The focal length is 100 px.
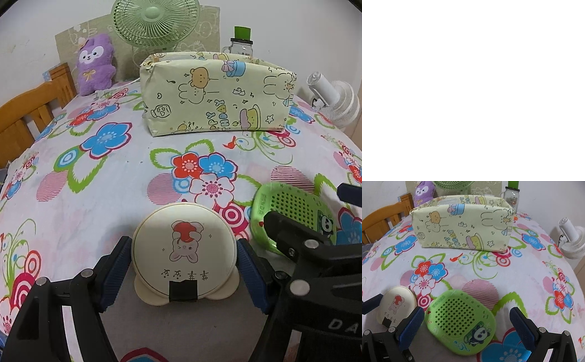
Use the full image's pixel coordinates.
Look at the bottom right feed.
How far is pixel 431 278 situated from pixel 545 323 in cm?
20.2

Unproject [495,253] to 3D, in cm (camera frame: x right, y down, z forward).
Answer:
(4.7, -3.9, 21.2)

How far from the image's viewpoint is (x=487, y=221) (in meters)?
0.157

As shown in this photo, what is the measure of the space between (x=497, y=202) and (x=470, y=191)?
1.194 feet

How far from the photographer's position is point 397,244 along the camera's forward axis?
24.8 centimetres

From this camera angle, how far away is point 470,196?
240 millimetres

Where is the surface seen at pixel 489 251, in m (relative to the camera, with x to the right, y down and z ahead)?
(0.033, -0.042, 0.214)

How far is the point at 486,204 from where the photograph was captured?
0.249m

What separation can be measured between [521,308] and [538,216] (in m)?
0.703

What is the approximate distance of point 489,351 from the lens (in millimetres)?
95

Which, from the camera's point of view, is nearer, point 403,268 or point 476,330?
point 476,330

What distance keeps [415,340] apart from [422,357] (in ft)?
0.084

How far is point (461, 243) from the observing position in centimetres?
20.1

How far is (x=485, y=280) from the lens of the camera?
6.51 inches

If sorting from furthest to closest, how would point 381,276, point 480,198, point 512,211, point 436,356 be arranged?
point 480,198 → point 381,276 → point 512,211 → point 436,356

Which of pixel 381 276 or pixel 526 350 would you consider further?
pixel 381 276

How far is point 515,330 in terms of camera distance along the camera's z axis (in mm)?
112
